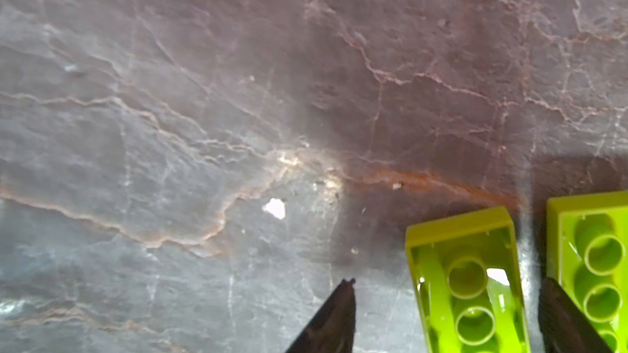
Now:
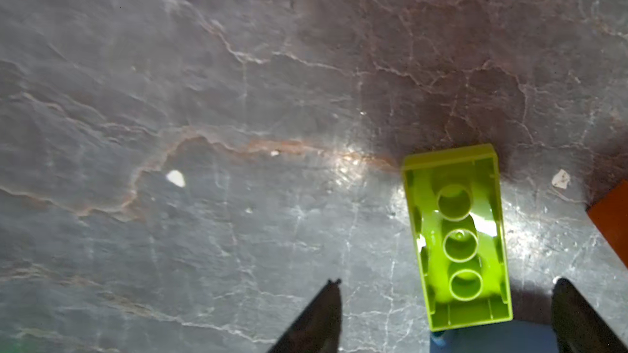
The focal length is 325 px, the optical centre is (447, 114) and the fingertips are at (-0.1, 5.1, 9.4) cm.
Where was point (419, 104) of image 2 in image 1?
[564, 141]
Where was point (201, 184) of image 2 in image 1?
[305, 217]
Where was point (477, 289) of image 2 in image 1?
out of view
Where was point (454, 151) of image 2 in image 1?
[605, 197]
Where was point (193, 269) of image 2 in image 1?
[275, 317]
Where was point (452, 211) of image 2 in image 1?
[600, 264]
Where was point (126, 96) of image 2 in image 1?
[237, 110]
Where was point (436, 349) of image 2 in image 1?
out of view
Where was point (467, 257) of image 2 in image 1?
[607, 317]
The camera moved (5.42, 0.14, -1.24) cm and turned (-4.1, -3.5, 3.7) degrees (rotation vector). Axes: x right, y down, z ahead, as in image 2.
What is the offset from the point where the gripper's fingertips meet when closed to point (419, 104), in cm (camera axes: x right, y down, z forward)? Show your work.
Same point in image 1: (564, 141)
Lens distortion: small
Without the rotation = (564, 141) rotated by (4.1, 3.5, -3.7) degrees = (587, 110)
Disparity in x = 587 - 419 = 168 px
Pixels from centre = 587 - 447 = 140 px
Depth = (focal length × move right - pixels from centre × move ahead) / disparity = (325 × 5.42 - 140 × (-1.24)) / 168 = (1761.5 - (-173.6)) / 168 = 1935.1 / 168 = 11.5 cm
Right of the camera = (x - centre x) × depth / focal length = (419 - 447) × 11.5 / 325 = -1.0 cm
Down from the camera = (y - centre y) × depth / focal length = (104 - 114) × 11.5 / 325 = -0.4 cm
Offset = (right, down, depth) - fingertips = (-1.0, -0.4, 11.5) - (-0.1, 5.1, 9.4) = (-0.9, -5.5, 2.1) cm
Between the fingers? no
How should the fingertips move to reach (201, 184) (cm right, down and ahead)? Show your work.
Same point in image 1: (305, 217)
Lens distortion: small
Without the rotation = (305, 217) rotated by (4.1, 3.5, -3.7) degrees = (336, 198)
Disparity in x = 336 - 201 = 135 px
Pixels from centre = 336 - 447 = -111 px
Depth = (focal length × move right - pixels from centre × move ahead) / disparity = (325 × 5.42 - (-111) × (-1.24)) / 135 = (1761.5 - 137.64) / 135 = 1623.86 / 135 = 12.0 cm
Right of the camera ≈ -9.1 cm
Down from the camera ≈ 2.4 cm
Offset = (right, down, depth) - fingertips = (-9.1, 2.4, 12.0) - (-0.1, 5.1, 9.4) = (-9.0, -2.7, 2.6) cm
Between the fingers? no
